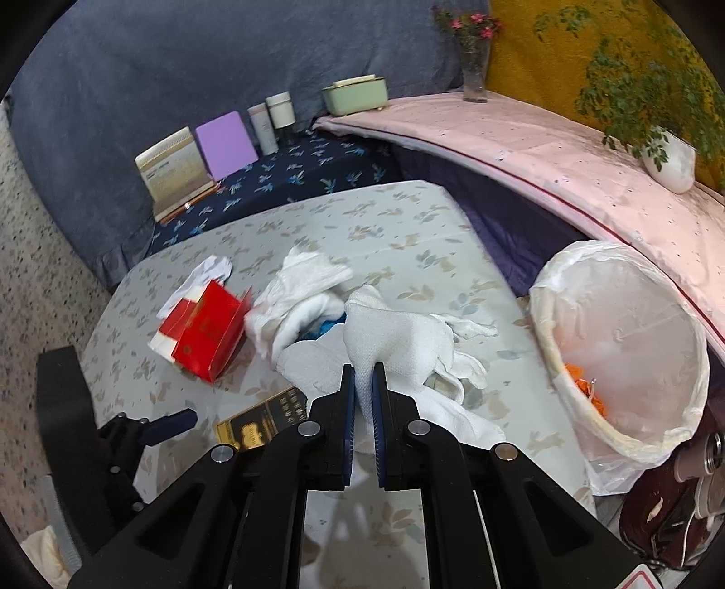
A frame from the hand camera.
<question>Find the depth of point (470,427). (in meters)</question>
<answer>0.132 m.</answer>
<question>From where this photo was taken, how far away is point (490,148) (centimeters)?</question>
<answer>38.9 cm.</answer>
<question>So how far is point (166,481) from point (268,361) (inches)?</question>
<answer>6.4 in.</answer>
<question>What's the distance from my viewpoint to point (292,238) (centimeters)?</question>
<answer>37.1 cm.</answer>
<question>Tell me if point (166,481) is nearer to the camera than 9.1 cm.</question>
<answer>No.</answer>
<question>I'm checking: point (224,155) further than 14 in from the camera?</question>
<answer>Yes.</answer>
